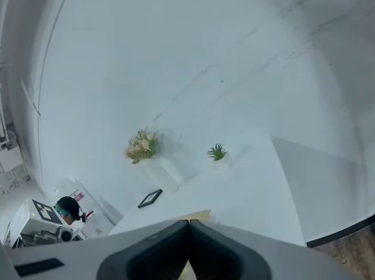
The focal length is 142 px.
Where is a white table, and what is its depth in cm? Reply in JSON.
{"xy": [259, 178], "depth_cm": 32.2}
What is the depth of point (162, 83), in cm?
52.9
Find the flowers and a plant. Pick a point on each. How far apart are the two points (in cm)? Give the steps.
Flowers: at (140, 144), depth ≈ 58.1 cm
Plant: at (216, 153), depth ≈ 48.6 cm
Difference across the image ≈ 30.4 cm
Depth difference = 58.1 − 48.6 = 9.5 cm
Straight-line distance = √(difference across the image² + depth difference²) = √(30.4² + 9.5²) = 31.8 cm
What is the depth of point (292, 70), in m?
0.359
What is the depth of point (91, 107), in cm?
73.7
